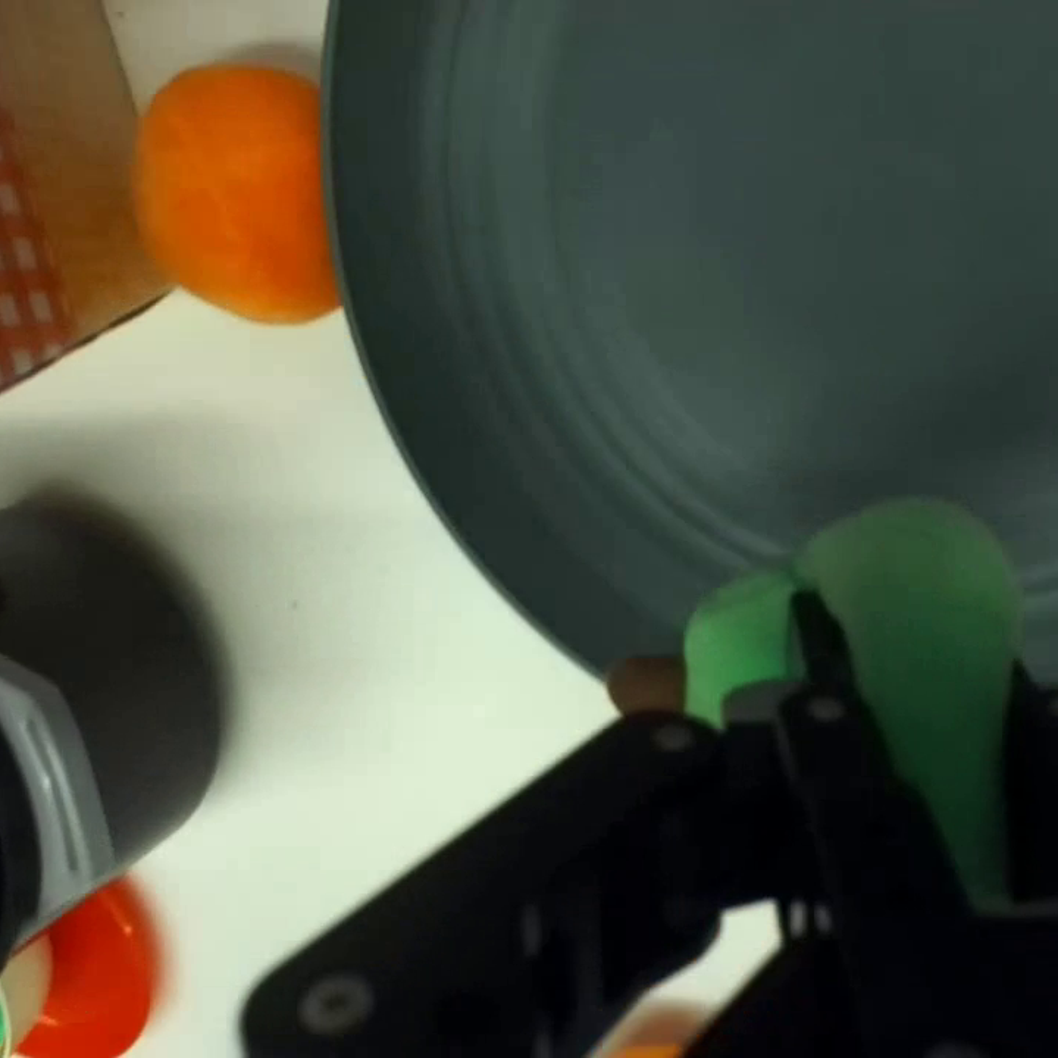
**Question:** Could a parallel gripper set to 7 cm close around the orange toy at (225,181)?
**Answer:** yes

